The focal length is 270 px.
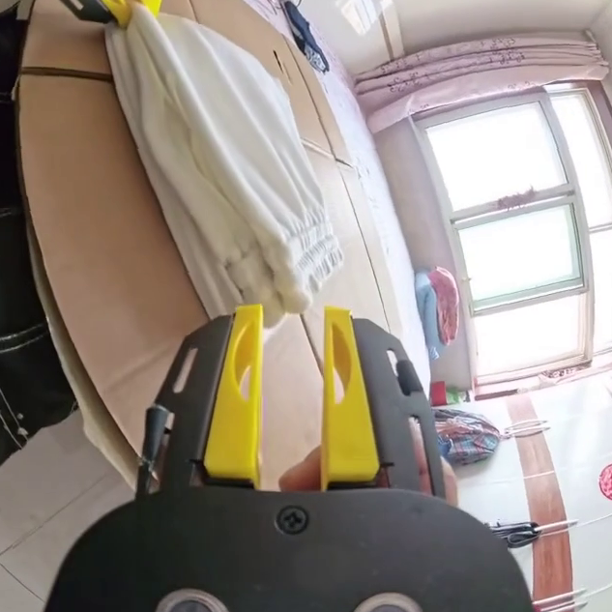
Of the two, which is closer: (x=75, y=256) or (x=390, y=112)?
(x=75, y=256)

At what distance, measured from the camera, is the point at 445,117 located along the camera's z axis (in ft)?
8.930

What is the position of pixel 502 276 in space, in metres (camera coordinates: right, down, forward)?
(2.645, -0.391, 3.118)

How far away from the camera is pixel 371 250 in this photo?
3.766ft

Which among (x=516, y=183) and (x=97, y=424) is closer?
(x=97, y=424)

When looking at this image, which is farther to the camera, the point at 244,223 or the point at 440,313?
the point at 440,313

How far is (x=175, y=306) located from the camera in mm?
275

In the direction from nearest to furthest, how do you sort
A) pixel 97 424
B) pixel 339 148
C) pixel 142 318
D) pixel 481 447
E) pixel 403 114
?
pixel 97 424
pixel 142 318
pixel 339 148
pixel 481 447
pixel 403 114

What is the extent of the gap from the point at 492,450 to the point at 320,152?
2.839 metres

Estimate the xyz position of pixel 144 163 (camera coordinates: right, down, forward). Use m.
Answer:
(-0.173, -0.154, 0.239)

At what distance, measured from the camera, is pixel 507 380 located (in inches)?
128.88

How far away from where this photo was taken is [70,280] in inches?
6.89

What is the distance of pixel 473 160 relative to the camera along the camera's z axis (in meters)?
2.795

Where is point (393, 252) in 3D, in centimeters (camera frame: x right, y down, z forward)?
(64.4, -39.1, 193.1)

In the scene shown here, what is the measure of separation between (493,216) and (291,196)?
3673mm

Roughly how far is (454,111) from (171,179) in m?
3.913

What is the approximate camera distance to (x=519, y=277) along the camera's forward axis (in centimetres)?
303.7

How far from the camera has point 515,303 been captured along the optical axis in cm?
310.2

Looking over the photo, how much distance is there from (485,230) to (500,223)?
0.750ft

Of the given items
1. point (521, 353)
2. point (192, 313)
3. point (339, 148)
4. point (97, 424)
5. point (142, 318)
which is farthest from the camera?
point (521, 353)

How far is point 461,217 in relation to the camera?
306.6 centimetres

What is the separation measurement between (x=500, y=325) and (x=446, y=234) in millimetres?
1529

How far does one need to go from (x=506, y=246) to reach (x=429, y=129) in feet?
5.900
